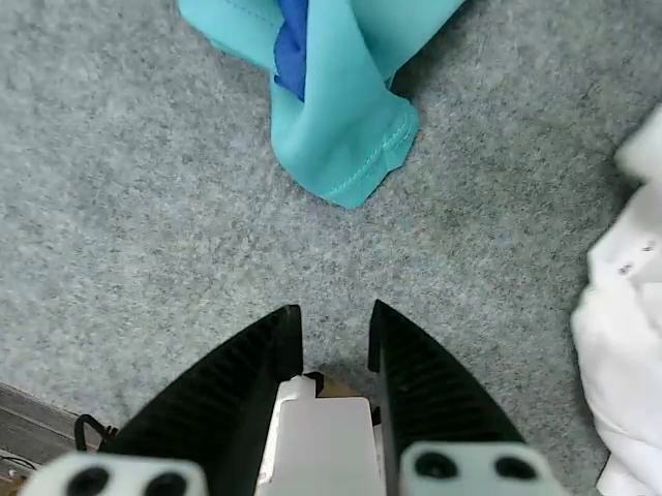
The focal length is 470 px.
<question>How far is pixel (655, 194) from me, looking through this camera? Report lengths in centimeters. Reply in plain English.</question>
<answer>The depth is 19.9 cm.</answer>
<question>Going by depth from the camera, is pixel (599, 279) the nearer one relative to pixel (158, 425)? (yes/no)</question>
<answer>No</answer>
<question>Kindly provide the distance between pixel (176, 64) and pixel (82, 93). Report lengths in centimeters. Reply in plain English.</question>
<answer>My estimate is 4.0 cm.</answer>
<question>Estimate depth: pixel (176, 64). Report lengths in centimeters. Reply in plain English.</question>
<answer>Approximately 18.3 cm.</answer>
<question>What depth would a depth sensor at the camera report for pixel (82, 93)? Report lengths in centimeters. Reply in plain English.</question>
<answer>Its depth is about 18.7 cm.</answer>
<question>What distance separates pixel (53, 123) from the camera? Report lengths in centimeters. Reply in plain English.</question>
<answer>That's 19.1 cm.</answer>
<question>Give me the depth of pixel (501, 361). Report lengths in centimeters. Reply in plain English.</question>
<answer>It's 23.7 cm away.</answer>
